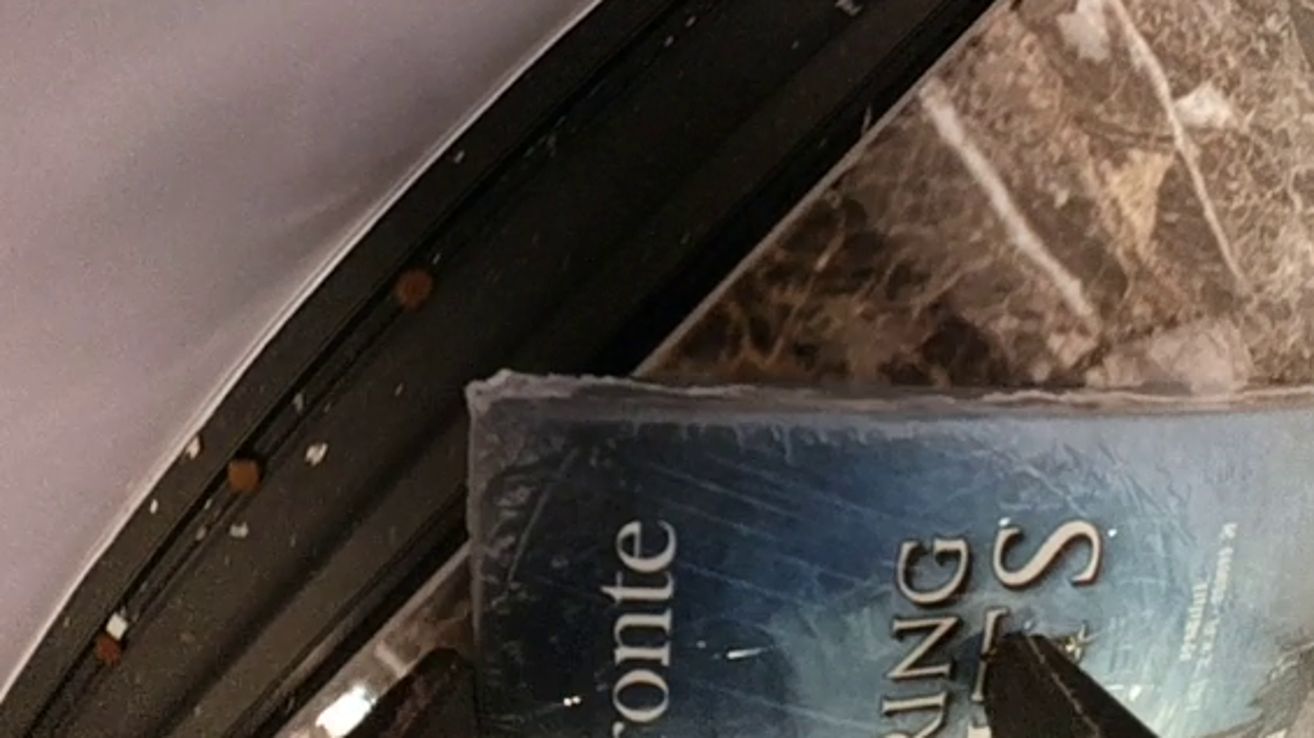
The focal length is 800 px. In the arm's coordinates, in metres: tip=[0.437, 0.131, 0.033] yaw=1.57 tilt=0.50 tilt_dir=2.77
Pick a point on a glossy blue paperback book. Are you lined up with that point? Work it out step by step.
Glossy blue paperback book: at (746, 590)
Where the gripper would land: (741, 689)
Gap right in the picture ≈ -0.001 m
Gap up in the picture ≈ 0.016 m
Picture right, in the arm's axes = (cos(yaw), sin(yaw)) = (cos(1.57), sin(1.57)) = (0.001, 1.000)
Picture up, in the arm's axes = (-sin(yaw), cos(yaw)) = (-1.000, 0.001)
Move = gap right · picture right + gap up · picture up = -0.001 · (0.001, 1.000) + 0.016 · (-1.000, 0.001) = (-0.016, -0.001) m
Target = tip + move = (0.437, 0.131) + (-0.016, -0.001) = (0.421, 0.130) m
Distance to move = √((-0.016)² + (-0.001)²) = 0.016 m
Lined up (within 0.02 m)? 0.016 < 0.02, so yes
